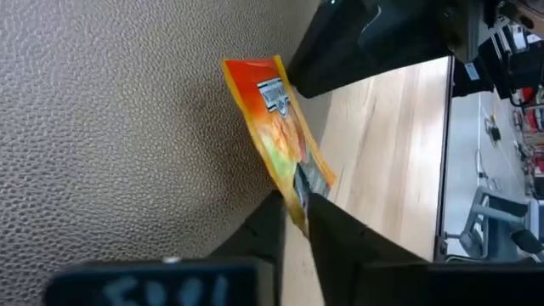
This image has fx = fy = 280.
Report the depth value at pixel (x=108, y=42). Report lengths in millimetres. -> It's roughly 91 mm from the lens.
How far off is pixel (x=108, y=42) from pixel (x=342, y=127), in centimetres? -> Roughly 13.0 cm in a straight line.
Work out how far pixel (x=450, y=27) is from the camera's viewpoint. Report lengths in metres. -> Roughly 0.116 m from the viewpoint.
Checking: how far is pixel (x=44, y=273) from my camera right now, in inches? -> Approximately 2.9 in.
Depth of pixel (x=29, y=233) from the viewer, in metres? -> That's 0.073 m.
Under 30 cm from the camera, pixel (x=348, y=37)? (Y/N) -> Y
